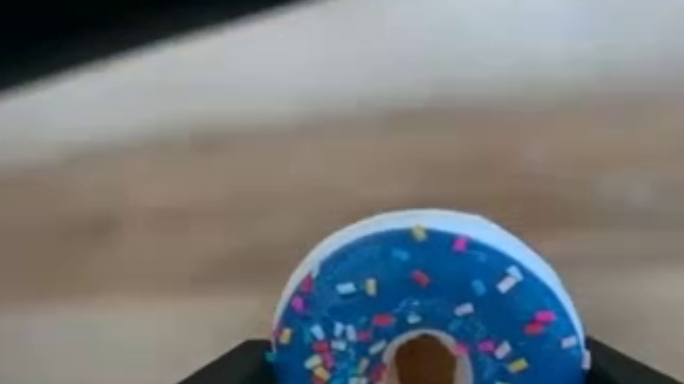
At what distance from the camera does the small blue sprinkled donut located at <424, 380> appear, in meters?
0.099 m
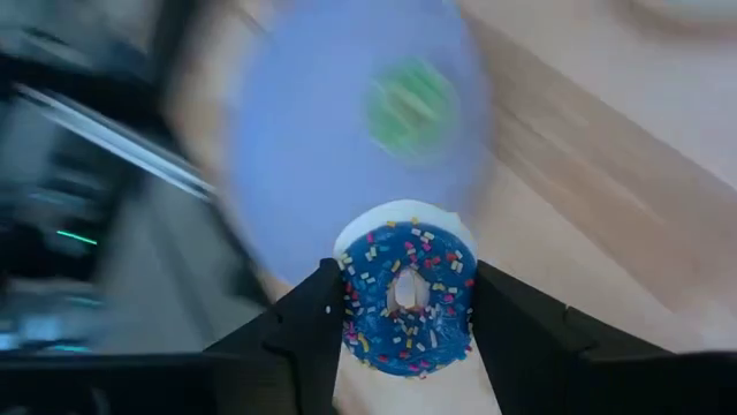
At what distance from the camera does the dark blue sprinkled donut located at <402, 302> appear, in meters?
0.099 m
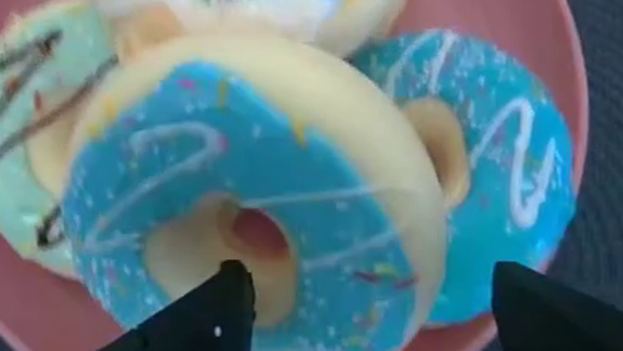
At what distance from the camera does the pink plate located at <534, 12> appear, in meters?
0.164 m
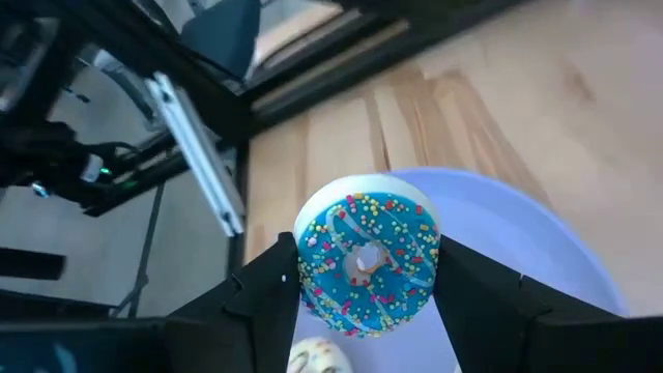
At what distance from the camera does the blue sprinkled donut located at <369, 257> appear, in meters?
0.094 m
